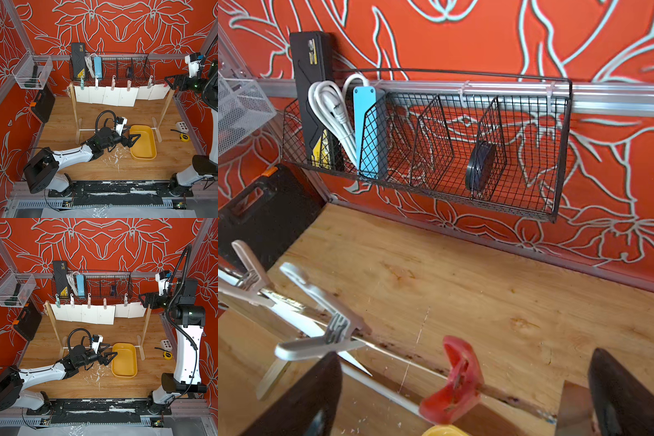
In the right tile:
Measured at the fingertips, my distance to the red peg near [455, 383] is 3.4 centimeters.
